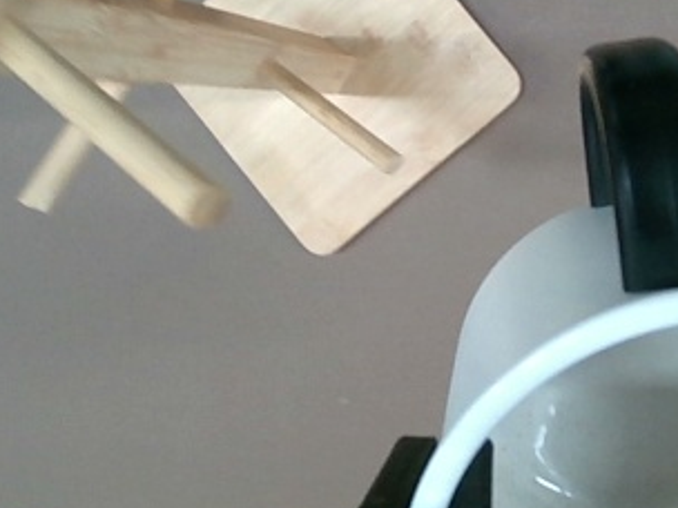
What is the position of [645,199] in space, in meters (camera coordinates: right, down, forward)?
(0.045, -0.008, 0.123)

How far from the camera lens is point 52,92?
0.680ft

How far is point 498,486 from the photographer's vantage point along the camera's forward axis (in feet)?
0.679

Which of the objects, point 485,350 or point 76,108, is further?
point 76,108

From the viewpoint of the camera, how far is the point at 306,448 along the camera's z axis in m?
0.554

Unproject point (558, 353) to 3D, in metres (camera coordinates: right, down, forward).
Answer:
(0.031, 0.014, 0.121)

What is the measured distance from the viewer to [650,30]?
45.4 centimetres

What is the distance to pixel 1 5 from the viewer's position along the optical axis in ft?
0.705

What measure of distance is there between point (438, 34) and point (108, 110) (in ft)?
1.025

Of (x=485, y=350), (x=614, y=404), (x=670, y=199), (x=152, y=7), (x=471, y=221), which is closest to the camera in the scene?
(x=670, y=199)

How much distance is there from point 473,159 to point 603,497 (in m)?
0.311

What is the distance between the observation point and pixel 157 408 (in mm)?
580

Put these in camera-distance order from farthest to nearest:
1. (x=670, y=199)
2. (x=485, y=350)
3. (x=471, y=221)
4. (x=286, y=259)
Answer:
(x=286, y=259) → (x=471, y=221) → (x=485, y=350) → (x=670, y=199)

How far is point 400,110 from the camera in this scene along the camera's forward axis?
1.618 feet

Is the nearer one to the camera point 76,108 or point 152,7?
point 76,108

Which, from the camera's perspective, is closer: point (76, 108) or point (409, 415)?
point (76, 108)

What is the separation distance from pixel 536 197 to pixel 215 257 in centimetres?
20.1

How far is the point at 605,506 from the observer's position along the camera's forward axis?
0.207 meters

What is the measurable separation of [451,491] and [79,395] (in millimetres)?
499

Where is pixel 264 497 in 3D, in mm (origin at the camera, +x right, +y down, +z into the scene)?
(-44, 152, 568)

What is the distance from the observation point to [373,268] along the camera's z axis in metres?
0.524

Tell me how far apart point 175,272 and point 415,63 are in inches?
7.92

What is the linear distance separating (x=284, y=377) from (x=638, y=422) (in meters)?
0.366
